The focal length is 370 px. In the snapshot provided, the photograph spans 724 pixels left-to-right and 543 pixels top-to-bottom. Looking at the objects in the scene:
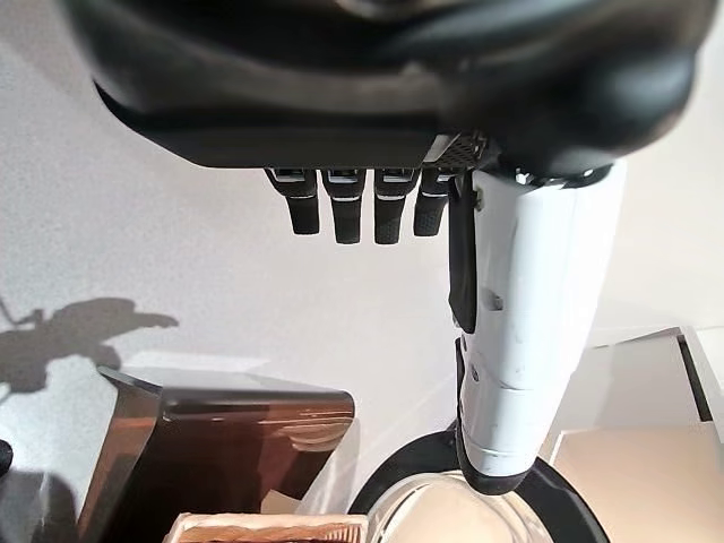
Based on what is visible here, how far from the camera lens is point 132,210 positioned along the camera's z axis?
0.700m

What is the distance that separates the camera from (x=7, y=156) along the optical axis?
1.906ft

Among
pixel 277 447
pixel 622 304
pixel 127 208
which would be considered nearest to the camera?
pixel 277 447

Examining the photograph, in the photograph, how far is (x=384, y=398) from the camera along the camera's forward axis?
109.0 cm

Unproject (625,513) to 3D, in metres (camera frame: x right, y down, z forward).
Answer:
(0.523, 0.510, 0.732)

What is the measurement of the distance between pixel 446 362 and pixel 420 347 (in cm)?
16.9

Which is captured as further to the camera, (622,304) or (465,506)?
(622,304)

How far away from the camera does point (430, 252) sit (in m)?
1.503

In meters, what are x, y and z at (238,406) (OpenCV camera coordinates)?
(-0.145, 0.156, 0.396)

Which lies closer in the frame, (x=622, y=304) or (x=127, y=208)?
(x=127, y=208)

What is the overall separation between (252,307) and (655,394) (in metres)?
1.222

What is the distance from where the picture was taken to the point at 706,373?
1.097 metres

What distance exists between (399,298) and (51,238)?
3.093ft

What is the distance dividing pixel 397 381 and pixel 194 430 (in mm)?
861

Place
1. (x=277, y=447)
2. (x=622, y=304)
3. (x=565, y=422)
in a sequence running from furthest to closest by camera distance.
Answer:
(x=622, y=304) → (x=565, y=422) → (x=277, y=447)

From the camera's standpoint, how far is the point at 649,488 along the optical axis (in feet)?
2.512

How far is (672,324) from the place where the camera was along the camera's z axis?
1504 millimetres

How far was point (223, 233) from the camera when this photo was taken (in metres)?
0.835

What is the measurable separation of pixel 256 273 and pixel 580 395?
3.829ft

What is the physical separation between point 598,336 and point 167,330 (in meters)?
1.776

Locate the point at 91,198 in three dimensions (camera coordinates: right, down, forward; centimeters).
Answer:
(-50.4, -11.9, 65.3)

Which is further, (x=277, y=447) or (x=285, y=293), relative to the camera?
(x=285, y=293)

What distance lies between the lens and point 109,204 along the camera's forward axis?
0.672 metres
